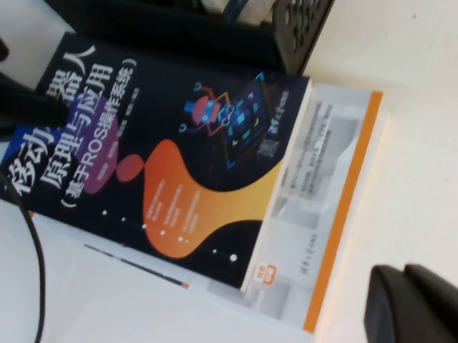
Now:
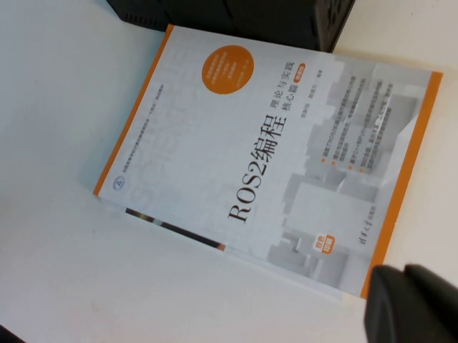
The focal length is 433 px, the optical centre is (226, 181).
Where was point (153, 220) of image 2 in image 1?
[112, 256]
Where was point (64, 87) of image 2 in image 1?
hidden
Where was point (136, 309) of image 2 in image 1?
out of view
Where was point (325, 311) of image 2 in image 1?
out of view
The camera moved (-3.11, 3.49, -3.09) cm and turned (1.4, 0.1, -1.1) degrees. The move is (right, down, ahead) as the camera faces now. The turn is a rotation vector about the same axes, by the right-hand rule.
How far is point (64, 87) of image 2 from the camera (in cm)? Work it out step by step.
Match in image 1: hidden, so can't triangulate
Depth by eye ≈ 50.5 cm
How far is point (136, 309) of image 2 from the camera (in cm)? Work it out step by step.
Match in image 1: out of view, so can't triangulate
Depth by eye ≈ 39.8 cm
